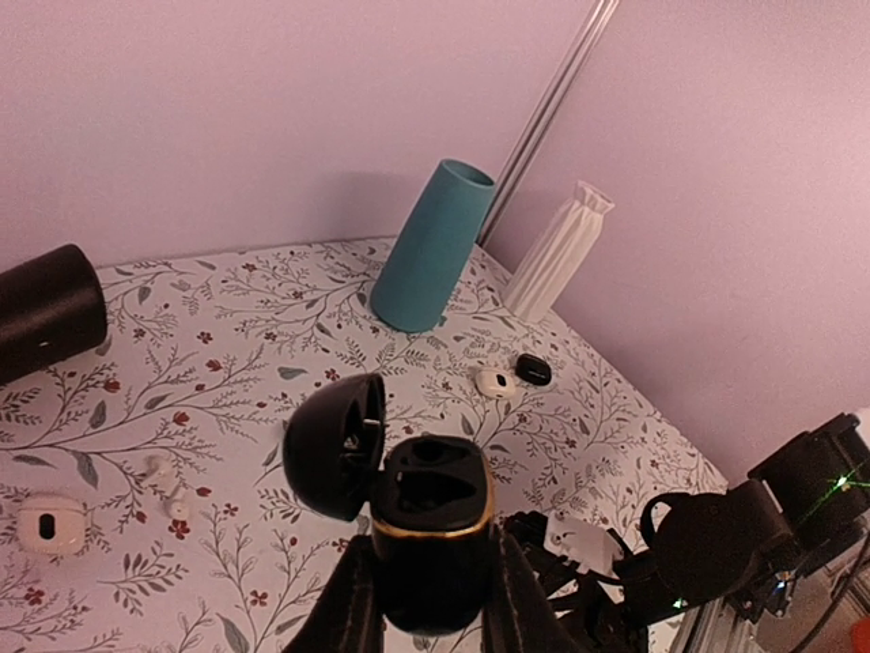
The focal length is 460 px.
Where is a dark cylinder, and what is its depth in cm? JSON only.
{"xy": [52, 305], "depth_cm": 28.9}
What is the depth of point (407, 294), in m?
0.565
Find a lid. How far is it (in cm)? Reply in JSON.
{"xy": [333, 441], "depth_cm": 7.3}
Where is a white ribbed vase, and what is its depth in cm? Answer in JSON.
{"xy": [563, 245], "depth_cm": 68.1}
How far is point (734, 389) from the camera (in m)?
0.681
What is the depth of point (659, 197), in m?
0.719
